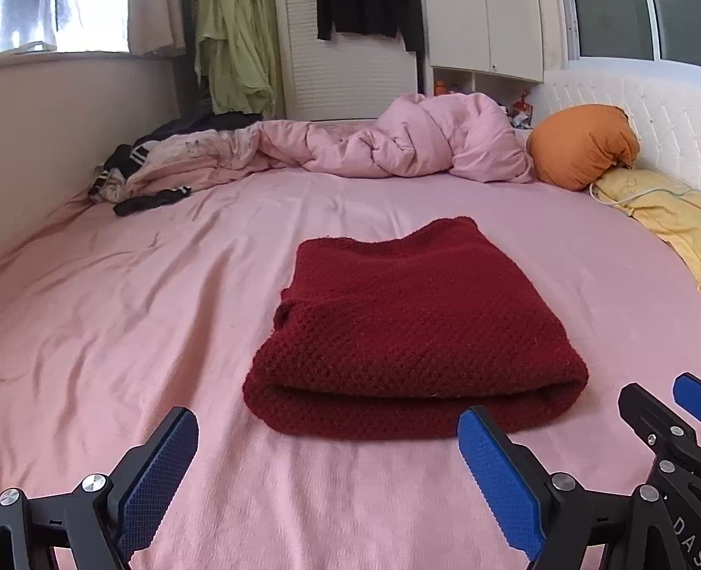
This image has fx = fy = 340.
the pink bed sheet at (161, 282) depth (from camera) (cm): 46
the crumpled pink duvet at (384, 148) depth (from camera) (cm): 89
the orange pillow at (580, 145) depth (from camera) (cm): 75
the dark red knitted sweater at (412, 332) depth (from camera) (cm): 25
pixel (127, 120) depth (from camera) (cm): 108
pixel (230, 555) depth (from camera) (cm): 15
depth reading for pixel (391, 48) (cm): 141
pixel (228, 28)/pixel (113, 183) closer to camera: pixel (113, 183)
